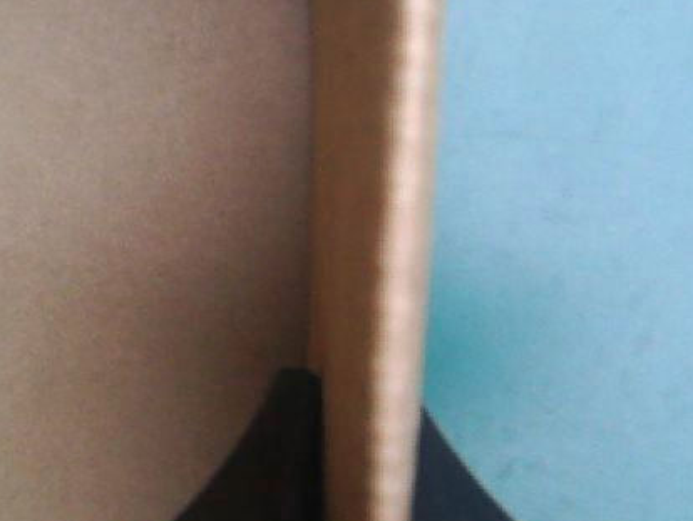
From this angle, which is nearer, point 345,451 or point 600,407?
point 345,451

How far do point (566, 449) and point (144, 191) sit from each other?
0.094m

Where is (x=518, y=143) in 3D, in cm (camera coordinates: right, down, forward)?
(3.2, -2.2, 15.5)

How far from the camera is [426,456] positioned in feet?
0.310

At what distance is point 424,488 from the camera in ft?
0.290

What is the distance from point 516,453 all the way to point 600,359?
0.080 feet

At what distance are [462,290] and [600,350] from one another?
2.9cm

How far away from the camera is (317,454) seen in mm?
101

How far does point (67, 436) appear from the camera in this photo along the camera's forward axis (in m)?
0.146

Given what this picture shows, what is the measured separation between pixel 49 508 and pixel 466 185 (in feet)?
0.311

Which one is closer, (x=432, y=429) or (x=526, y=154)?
(x=432, y=429)

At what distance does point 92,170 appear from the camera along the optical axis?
0.439 feet

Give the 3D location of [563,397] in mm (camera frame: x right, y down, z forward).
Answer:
(42, 26, 163)

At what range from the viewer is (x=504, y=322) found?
0.160 m

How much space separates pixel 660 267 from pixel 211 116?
0.089 metres

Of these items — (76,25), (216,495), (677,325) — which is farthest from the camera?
(677,325)

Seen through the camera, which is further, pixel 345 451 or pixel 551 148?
pixel 551 148

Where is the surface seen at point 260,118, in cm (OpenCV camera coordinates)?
(-1.4, -2.3, 13.4)

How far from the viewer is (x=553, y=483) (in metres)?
0.165

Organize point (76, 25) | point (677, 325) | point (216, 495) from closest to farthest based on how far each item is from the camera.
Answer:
point (216, 495), point (76, 25), point (677, 325)

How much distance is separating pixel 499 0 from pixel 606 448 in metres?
0.088

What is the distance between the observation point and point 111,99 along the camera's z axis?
13.1 cm

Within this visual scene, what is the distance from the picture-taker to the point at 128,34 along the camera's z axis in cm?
12.9
